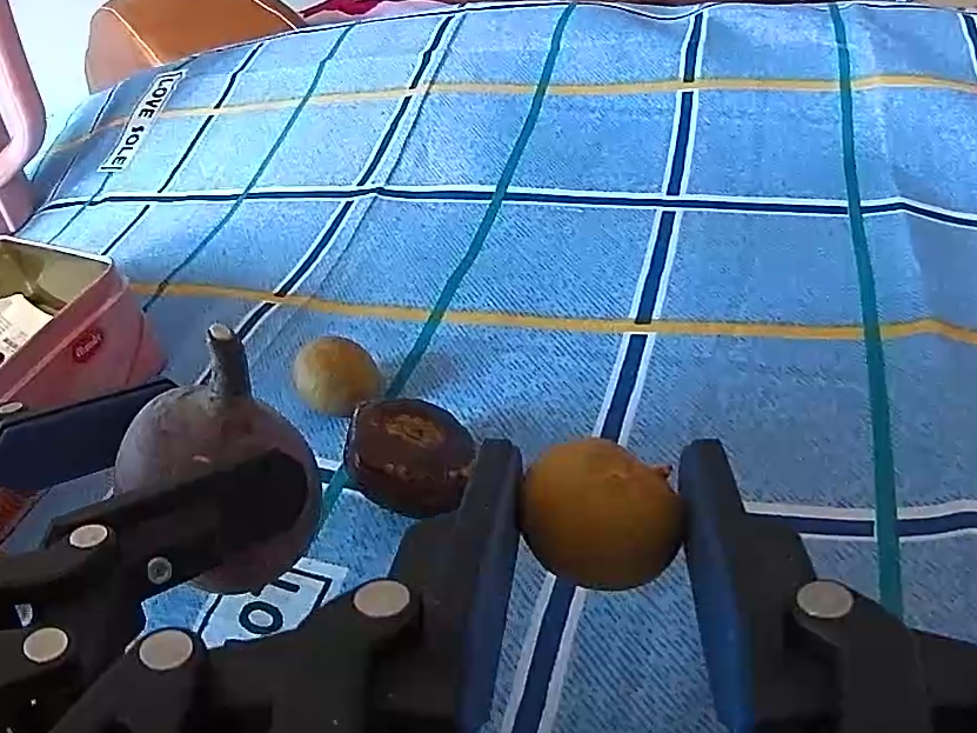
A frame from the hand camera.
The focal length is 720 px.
<question>Robot gripper fingers open to 4 cm: is the brownish-yellow round fruit seen at (601, 518) too wide to fit between them? Write 1 for yes and 0 for no.</question>
<answer>0</answer>
<question>If a person carried the blue checked cloth seen at (856, 246) to the brown fruit seen at (203, 427), would they be moving it farther from the camera or closer to the camera?</question>
<answer>closer</answer>
<question>From the camera's viewpoint, does the brownish-yellow round fruit seen at (601, 518) sit closer or farther than the blue checked cloth seen at (856, 246)?</question>
<answer>closer</answer>
<question>What horizontal direction, left or right, takes the brown fruit seen at (203, 427) to the brownish-yellow round fruit seen at (601, 518) in this picture?</question>
<answer>right</answer>
<question>For a robot that picked up the brown fruit seen at (203, 427), which way would it carry it to reach the blue checked cloth seen at (856, 246), left or right in the frame?</question>
<answer>right</answer>
<question>vertically in the picture, does the brownish-yellow round fruit seen at (601, 518) go down or up to reach the blue checked cloth seen at (856, 246)?</question>
<answer>up</answer>
